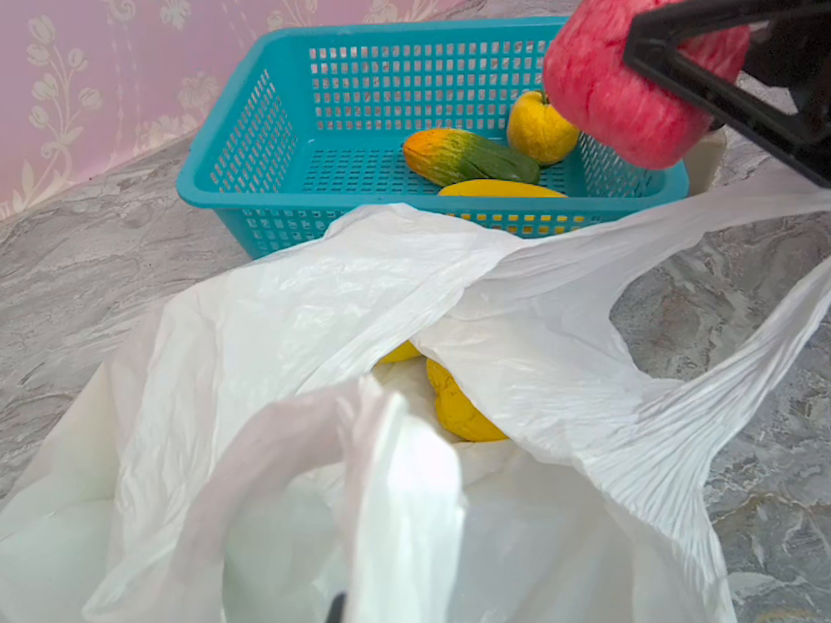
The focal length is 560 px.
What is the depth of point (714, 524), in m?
0.323
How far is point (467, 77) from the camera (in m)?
0.554
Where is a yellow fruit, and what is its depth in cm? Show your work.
Position in the image: (540, 134)
Opposite edges: (513, 105), (564, 157)
Apparent size = sqrt((564 - 513)**2 + (157 - 105)**2) = 73 px
Physical size ~ 6.4 cm
Depth = focal length * physical size / apparent size = 560 * 6.4 / 73 = 49.1 cm
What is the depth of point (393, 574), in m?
0.077
